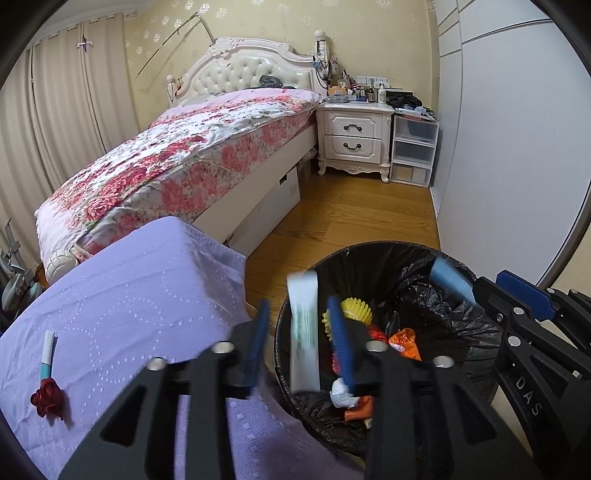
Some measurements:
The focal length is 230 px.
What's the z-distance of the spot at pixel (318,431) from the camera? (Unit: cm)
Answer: 14.0
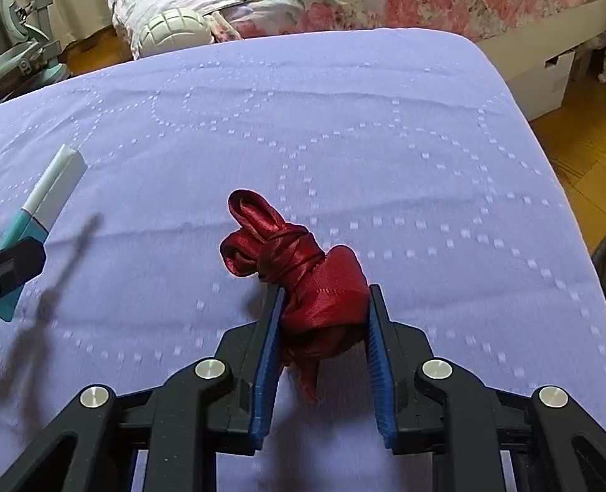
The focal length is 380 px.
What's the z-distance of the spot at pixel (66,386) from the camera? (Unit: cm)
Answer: 13.6
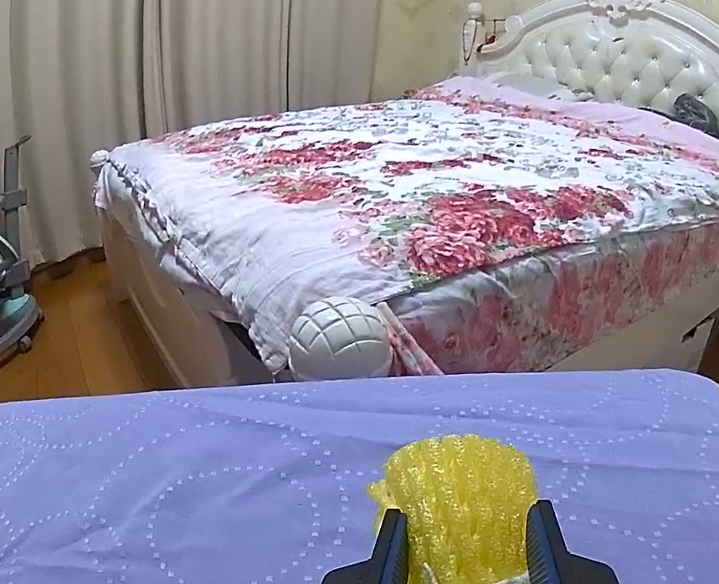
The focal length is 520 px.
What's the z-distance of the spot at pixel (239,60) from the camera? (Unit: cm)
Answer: 254.5
